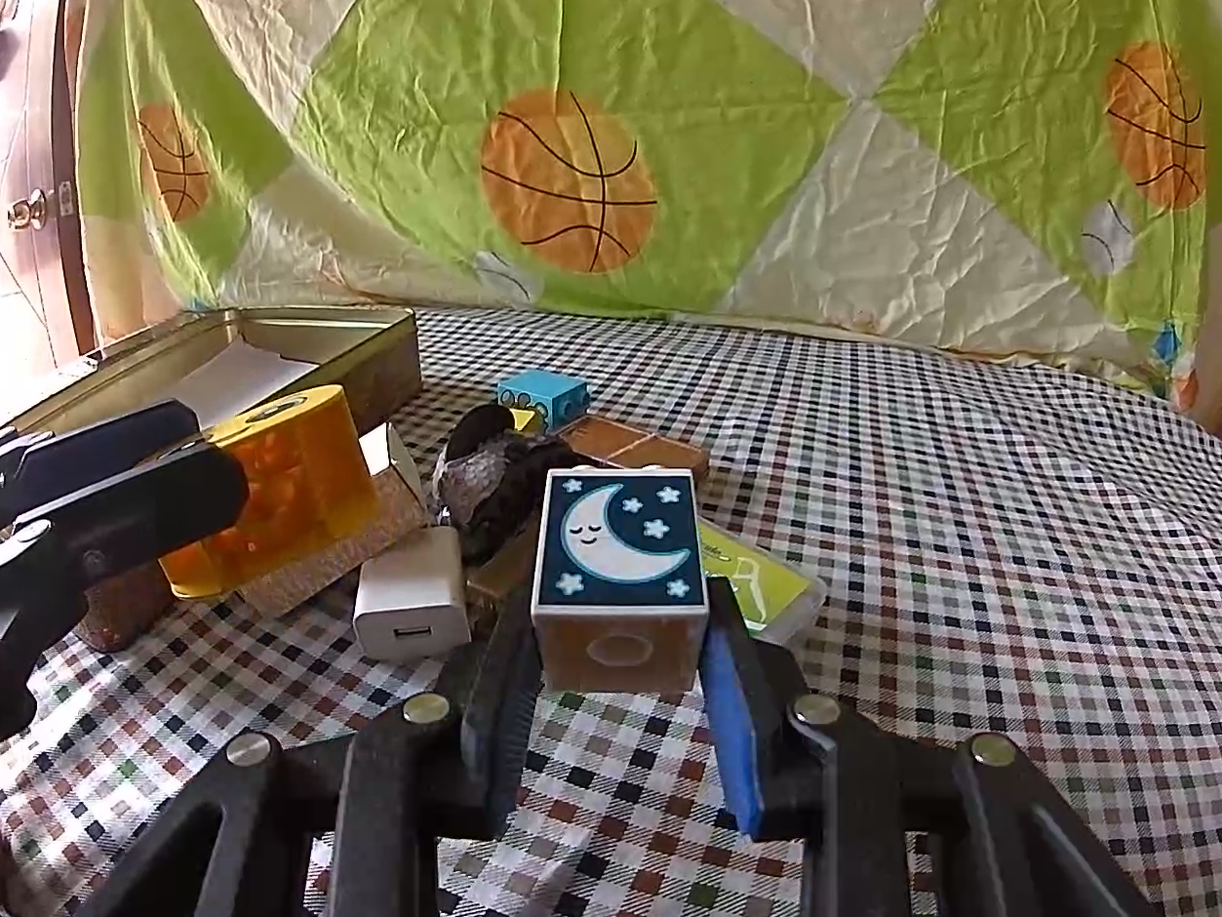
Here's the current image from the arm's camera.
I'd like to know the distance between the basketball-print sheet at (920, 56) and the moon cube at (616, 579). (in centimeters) 47.8 cm
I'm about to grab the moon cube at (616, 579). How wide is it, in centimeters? 3.0 cm
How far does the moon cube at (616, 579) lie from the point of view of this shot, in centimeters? 10.5 cm
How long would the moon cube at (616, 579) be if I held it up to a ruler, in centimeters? 4.5 cm
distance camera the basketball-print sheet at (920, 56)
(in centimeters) 35.7 cm
